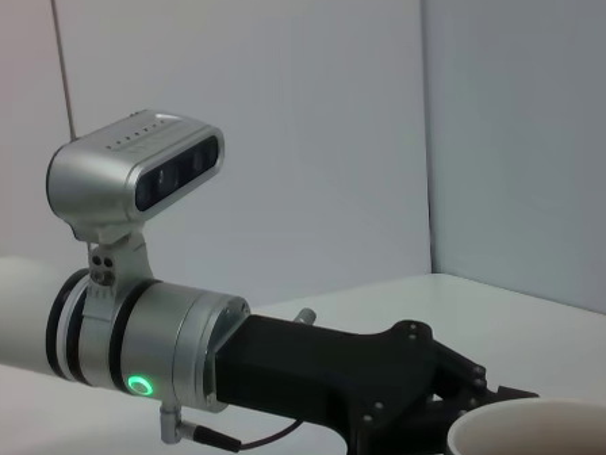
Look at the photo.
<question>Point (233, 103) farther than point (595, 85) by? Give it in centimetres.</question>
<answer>14.2 centimetres</answer>
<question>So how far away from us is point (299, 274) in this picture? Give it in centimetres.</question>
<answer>92.5 centimetres</answer>
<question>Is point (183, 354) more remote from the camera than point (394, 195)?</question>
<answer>no</answer>
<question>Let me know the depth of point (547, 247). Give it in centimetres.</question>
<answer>81.0 centimetres</answer>
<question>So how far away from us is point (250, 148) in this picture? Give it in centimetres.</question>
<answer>87.7 centimetres</answer>
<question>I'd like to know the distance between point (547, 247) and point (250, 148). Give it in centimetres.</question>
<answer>32.3 centimetres</answer>
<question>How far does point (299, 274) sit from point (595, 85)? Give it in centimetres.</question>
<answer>37.6 centimetres</answer>
